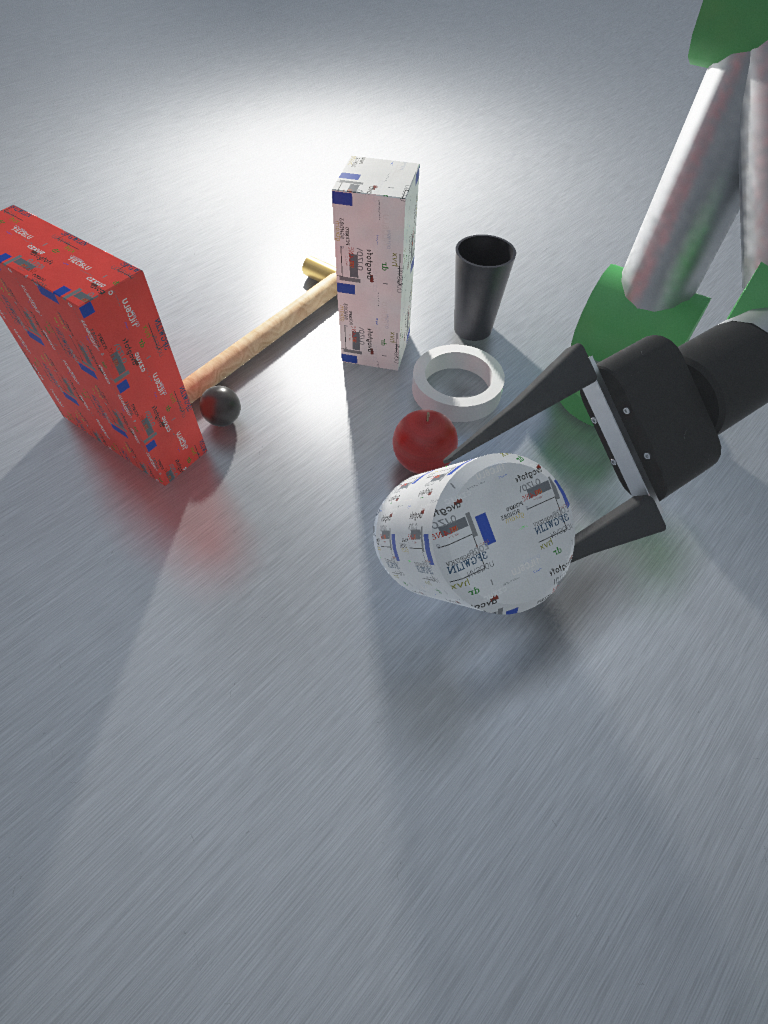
Before I do anything, I need to know how wide the cup at (480,283) is. Measure in cm. Number only.
5.6
What's the distance to the roll of tape at (464,362) from the camera position in cm? Number only.
67.2
hey which is further back, the box at (96,344) or the jar at (478,533)
box
What's the roll of tape at (464,362)'s width in cm? Number only.
10.1
Can I get the width of the jar at (478,533) in cm? Number only.
8.2
Work out how far the cup at (480,283) is from the camera's viewpoint. Measure in cm. Number only.
63.9
